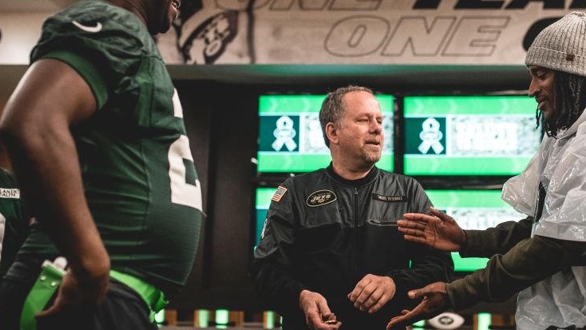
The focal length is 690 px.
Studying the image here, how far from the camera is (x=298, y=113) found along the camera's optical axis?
491 cm

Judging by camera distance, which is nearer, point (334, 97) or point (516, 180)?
point (516, 180)

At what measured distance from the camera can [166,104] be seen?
124cm

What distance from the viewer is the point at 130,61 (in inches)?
46.1

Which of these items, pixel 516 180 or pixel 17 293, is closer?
pixel 17 293

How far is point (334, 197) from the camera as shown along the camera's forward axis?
7.97 ft

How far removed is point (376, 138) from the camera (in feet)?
8.16

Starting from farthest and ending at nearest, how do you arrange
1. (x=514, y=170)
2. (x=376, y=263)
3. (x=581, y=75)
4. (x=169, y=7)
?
(x=514, y=170) > (x=376, y=263) > (x=581, y=75) > (x=169, y=7)

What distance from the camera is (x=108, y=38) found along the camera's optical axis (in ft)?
3.79

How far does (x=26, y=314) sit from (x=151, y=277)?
0.19m

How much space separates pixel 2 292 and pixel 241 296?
3.20 meters

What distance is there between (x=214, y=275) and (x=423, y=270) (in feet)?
9.62

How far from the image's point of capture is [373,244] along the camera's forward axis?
2.34 meters

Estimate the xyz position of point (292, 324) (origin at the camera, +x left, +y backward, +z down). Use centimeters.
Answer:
(0, -237, 53)

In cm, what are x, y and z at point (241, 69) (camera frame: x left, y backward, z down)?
(35, -484, -66)

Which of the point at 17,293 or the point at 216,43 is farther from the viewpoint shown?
the point at 216,43

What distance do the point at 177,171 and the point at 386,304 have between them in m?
1.13

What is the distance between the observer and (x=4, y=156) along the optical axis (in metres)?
5.79

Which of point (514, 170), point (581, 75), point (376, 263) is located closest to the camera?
point (581, 75)

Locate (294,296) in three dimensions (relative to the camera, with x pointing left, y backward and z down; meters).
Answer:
(-0.01, -2.26, 0.42)

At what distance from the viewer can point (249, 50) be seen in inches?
185

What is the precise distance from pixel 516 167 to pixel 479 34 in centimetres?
95

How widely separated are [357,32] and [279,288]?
2713mm
